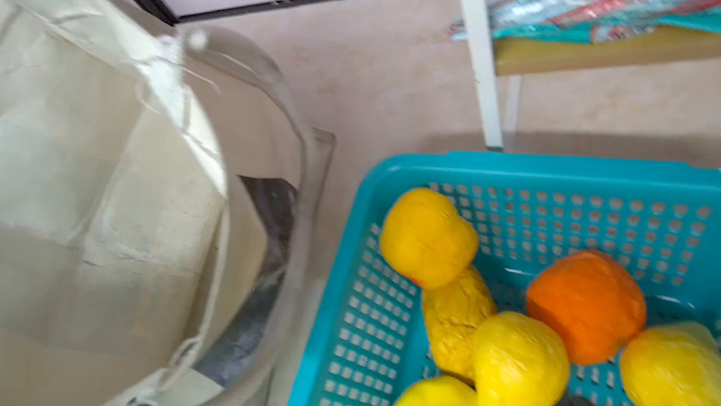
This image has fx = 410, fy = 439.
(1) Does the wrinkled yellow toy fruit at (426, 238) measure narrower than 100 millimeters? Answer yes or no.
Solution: yes
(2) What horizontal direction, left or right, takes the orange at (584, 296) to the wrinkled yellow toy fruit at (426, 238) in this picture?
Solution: left
